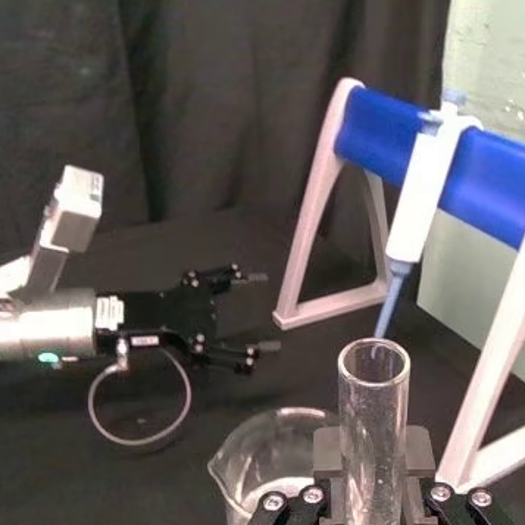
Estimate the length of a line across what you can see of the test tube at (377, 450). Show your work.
Real span ≈ 1.5 cm
Edges: (341, 450), (405, 450)
Span in the image = 405 - 341 = 64 px
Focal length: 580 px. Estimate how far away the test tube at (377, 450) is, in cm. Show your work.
Depth = focal length × real span / span in the image = 580 × 1.5 / 64 = 13.6 cm
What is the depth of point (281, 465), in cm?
40.2
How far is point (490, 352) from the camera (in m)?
0.428
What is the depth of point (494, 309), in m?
1.050
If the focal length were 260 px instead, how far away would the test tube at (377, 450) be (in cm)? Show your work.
Depth = focal length × real span / span in the image = 260 × 1.5 / 64 = 6.1 cm
